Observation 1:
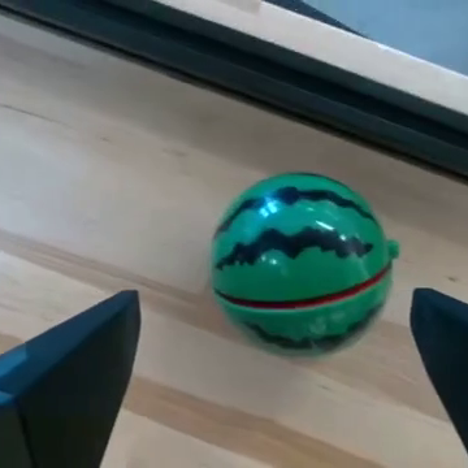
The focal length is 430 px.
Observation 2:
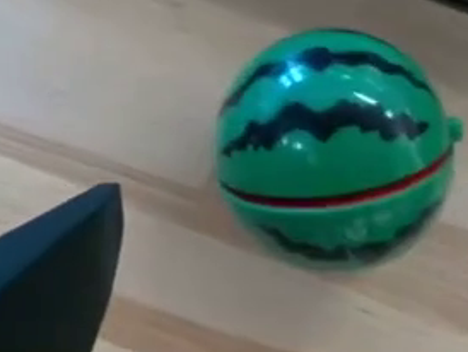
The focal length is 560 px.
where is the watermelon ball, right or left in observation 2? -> right
